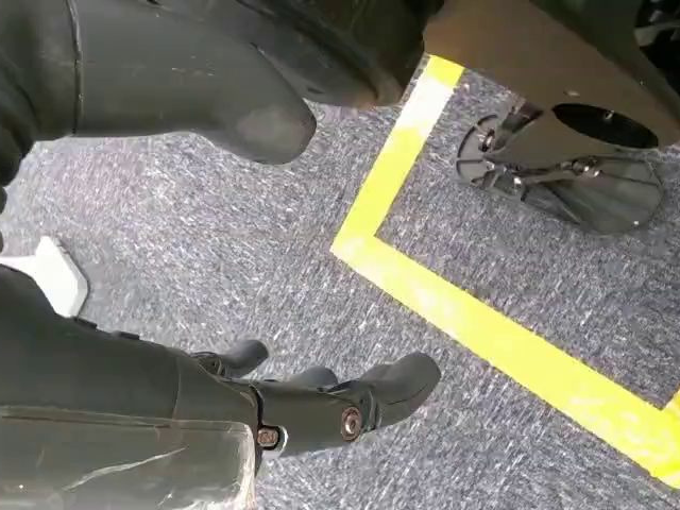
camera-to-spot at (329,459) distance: 69.1cm
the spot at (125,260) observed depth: 103.6cm
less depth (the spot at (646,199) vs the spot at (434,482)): the spot at (646,199)
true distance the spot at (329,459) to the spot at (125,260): 66.1cm
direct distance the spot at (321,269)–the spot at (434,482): 34.7cm
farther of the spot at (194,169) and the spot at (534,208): the spot at (194,169)
